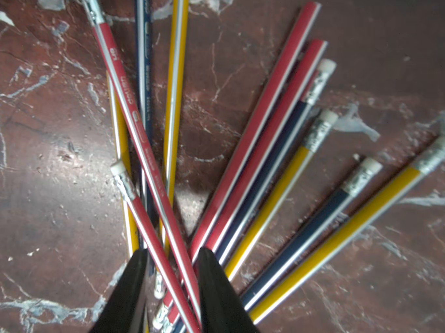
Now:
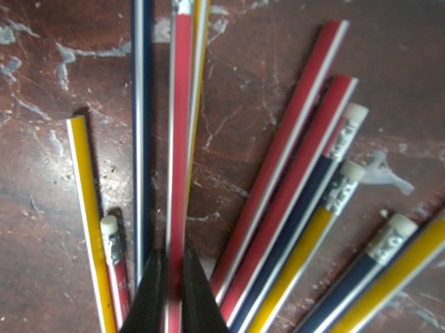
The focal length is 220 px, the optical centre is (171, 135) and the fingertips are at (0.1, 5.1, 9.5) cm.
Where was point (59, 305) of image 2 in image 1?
[86, 237]
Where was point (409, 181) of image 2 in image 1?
[376, 129]
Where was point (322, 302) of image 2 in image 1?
[301, 231]
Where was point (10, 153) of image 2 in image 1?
[54, 102]
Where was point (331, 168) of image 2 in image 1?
[306, 110]
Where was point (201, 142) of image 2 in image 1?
[211, 95]
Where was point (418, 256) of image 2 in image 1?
[387, 195]
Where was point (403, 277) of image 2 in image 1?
[373, 213]
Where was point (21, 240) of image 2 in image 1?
[59, 178]
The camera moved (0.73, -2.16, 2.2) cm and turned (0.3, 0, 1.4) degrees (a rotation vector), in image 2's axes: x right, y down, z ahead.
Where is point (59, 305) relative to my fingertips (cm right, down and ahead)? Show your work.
In image 1: (86, 237)
Lens distortion: small
Without the rotation = (86, 237) rotated by (-0.3, 0, -1.4) degrees = (88, 240)
Shift in y = 240 - 305 = -65 px
Pixels from centre = 240 - 135 = 105 px
Depth = (focal length * move down - pixels from centre * move ahead) / shift = (220 * (-2.16) - 105 * 2.2) / (-65) = (-475.2 - 231) / (-65) = -706.2 / (-65) = 10.9 cm
Right of the camera ~ -5.6 cm
Down from the camera ~ 7.9 cm
From the fingertips = (right, down, depth) - fingertips = (-5.6, 7.9, 10.9) - (0.1, 5.1, 9.5) = (-5.7, 2.8, 1.4) cm
Is that point where the fingertips would close? no
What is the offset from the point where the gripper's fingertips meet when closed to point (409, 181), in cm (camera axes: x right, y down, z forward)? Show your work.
In image 1: (376, 129)
Lens distortion: small
Without the rotation = (376, 129) rotated by (-0.3, 0, -1.4) degrees = (376, 125)
Shift in y = 125 - 181 = -56 px
Pixels from centre = 125 - 135 = -10 px
Depth = (focal length * move down - pixels from centre * move ahead) / shift = (220 * (-2.16) - (-10) * 2.2) / (-56) = (-475.2 - (-22)) / (-56) = -453.2 / (-56) = 8.1 cm
Right of the camera = (x - centre x) * depth / focal length = (409 - 171) * 8.1 / 220 = 8.8 cm
Down from the camera = (y - centre y) * depth / focal length = (181 - 135) * 8.1 / 220 = 1.7 cm
From the fingertips = (right, down, depth) - fingertips = (8.8, 1.7, 8.1) - (0.1, 5.1, 9.5) = (8.7, -3.4, -1.4) cm
Is that point where the fingertips would close? no
